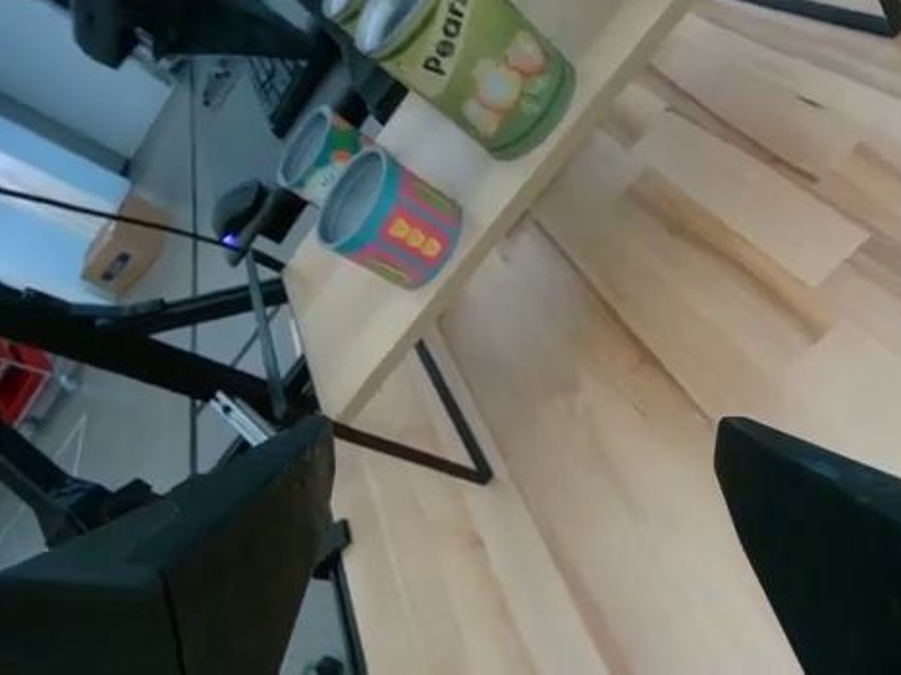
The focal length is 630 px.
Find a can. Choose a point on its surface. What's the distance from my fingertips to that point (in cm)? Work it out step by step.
Where the fingertips would meet: at (536, 440), depth ≈ 10.9 cm
Can: at (392, 222), depth ≈ 34.0 cm
Ahead = object depth - fingertip depth = 34.0 - 10.9 = 23.1 cm
Right of the fingertips ≈ -5.5 cm
Down from the fingertips ≈ -7.8 cm
Distance = √(ahead² + right² + down²) = √(23.1² + (-5.5)² + (-7.8)²) = 25.0 cm
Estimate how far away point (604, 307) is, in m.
0.464
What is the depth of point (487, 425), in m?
0.502
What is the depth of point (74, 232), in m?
4.707
